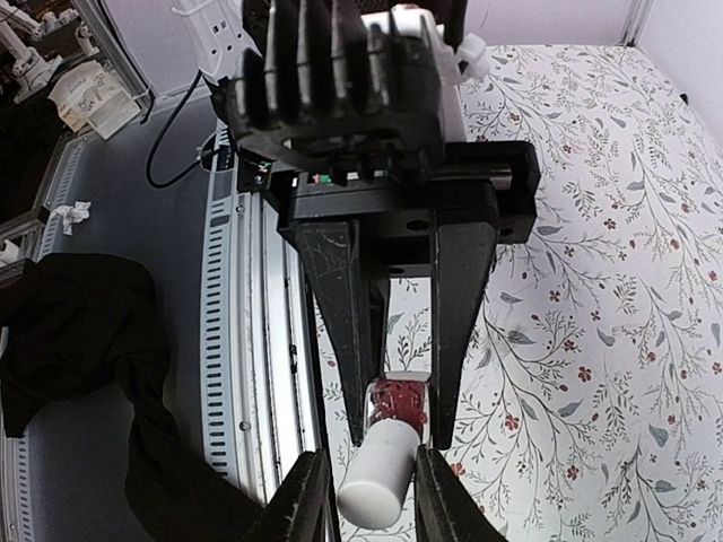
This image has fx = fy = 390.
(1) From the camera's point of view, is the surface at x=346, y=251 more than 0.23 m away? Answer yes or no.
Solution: No.
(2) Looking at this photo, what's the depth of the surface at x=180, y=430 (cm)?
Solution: The surface at x=180, y=430 sits 38 cm from the camera.
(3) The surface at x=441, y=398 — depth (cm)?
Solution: From the viewpoint of this photo, the surface at x=441, y=398 is 11 cm away.
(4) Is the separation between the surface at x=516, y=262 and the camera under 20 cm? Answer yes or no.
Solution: No.
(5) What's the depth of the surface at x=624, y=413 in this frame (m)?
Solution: The depth of the surface at x=624, y=413 is 0.33 m.
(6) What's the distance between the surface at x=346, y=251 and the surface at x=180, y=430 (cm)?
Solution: As the crow flies, the surface at x=346, y=251 to the surface at x=180, y=430 is 37 cm.
